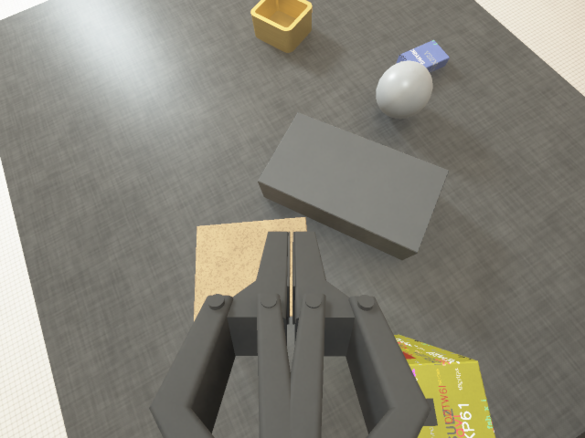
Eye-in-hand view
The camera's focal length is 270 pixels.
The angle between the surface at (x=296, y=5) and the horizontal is 89 degrees.
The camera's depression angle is 72 degrees.
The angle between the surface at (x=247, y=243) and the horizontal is 0 degrees.
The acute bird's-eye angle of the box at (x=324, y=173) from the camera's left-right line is 27 degrees.
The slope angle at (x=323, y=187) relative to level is 0 degrees.
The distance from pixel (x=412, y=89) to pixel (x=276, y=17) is 0.266 m.
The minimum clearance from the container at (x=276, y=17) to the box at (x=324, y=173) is 0.150 m.
